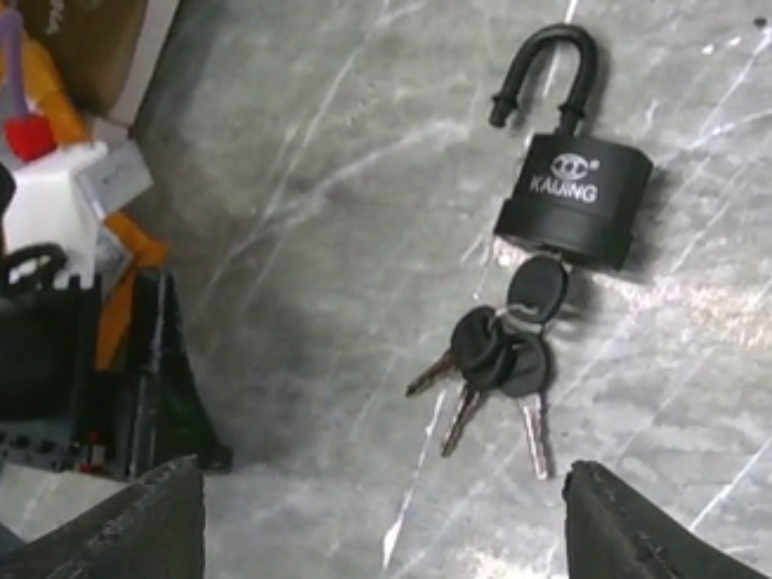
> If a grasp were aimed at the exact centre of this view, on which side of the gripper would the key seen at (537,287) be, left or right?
Right.
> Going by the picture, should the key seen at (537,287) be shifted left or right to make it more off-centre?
Right.
